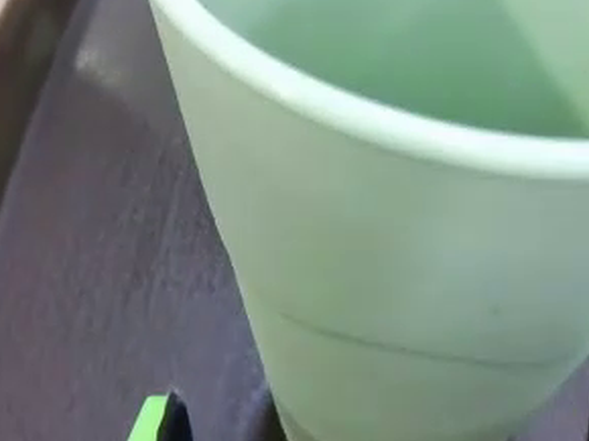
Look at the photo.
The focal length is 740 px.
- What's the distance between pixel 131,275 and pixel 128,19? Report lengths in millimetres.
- 130 millimetres
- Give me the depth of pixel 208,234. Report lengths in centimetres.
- 25 centimetres
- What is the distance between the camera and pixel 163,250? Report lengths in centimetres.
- 24 centimetres
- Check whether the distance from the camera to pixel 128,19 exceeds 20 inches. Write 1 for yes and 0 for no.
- 0
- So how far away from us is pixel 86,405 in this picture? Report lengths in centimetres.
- 21 centimetres
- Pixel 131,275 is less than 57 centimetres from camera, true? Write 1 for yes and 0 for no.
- 1
